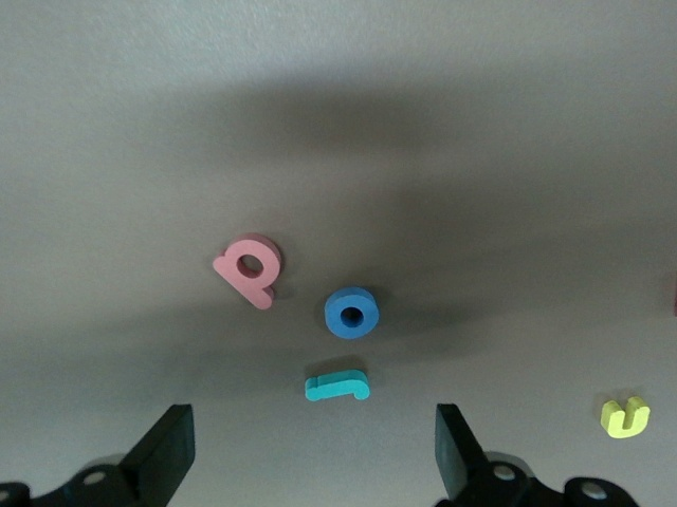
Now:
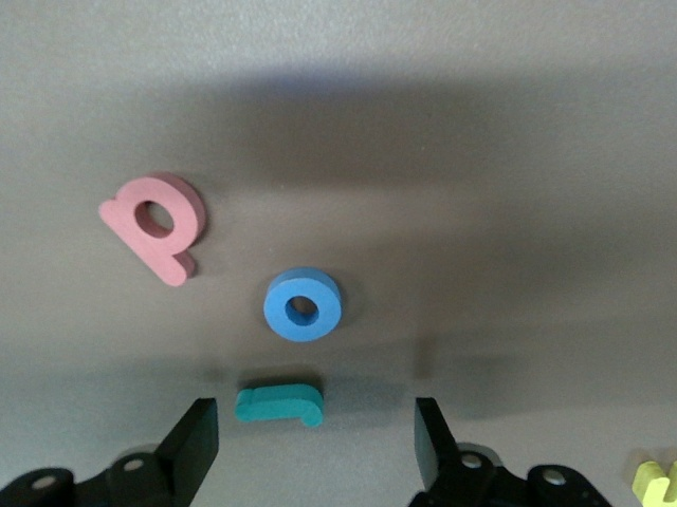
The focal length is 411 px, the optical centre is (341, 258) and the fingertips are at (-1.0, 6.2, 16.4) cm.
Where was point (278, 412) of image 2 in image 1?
[337, 391]
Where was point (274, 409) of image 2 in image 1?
[334, 389]
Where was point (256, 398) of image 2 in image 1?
[320, 383]
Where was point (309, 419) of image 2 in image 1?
[360, 394]
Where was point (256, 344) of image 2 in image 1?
[320, 343]
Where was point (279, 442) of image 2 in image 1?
[337, 413]
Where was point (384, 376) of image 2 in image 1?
[411, 357]
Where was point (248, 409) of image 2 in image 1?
[315, 391]
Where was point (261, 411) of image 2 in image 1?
[325, 391]
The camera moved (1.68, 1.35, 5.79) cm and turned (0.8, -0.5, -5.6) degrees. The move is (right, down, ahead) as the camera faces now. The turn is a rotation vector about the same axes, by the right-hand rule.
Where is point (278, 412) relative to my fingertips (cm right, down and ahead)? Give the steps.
In image 1: (337, 391)
Lens distortion: small
With the camera's turn undone = (337, 391) rotated by (-0.8, 0.5, 5.6) degrees = (327, 396)
Shift in x = 327 − 278 = 49 px
Pixels from centre = 327 − 341 = -14 px
Depth = (focal length × move right − pixels from centre × move ahead) / shift = (411 × 1.68 − (-14) × 5.79) / 49 = (690.48 − (-81.06)) / 49 = 771.54 / 49 = 15.7 cm
Right of the camera = (x − centre x) × depth / focal length = (278 − 341) × 15.7 / 411 = -2.4 cm
Down from the camera = (y − centre y) × depth / focal length = (412 − 258) × 15.7 / 411 = 5.9 cm
Offset = (right, down, depth) − fingertips = (-2.4, 5.9, 15.7) − (-1.0, 6.2, 16.4) = (-1.4, -0.3, -0.7) cm
Between the fingers? yes
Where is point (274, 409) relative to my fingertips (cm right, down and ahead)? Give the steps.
In image 1: (334, 389)
Lens distortion: small
With the camera's turn undone = (334, 389) rotated by (-0.8, 0.5, 5.6) degrees = (324, 394)
Shift in x = 324 − 274 = 50 px
Pixels from centre = 324 − 341 = -17 px
Depth = (focal length × move right − pixels from centre × move ahead) / shift = (411 × 1.68 − (-17) × 5.79) / 50 = (690.48 − (-98.43)) / 50 = 788.91 / 50 = 15.8 cm
Right of the camera = (x − centre x) × depth / focal length = (274 − 341) × 15.8 / 411 = -2.6 cm
Down from the camera = (y − centre y) × depth / focal length = (409 − 258) × 15.8 / 411 = 5.8 cm
Offset = (right, down, depth) − fingertips = (-2.6, 5.8, 15.8) − (-1.0, 6.2, 16.4) = (-1.6, -0.4, -0.6) cm
Between the fingers? yes
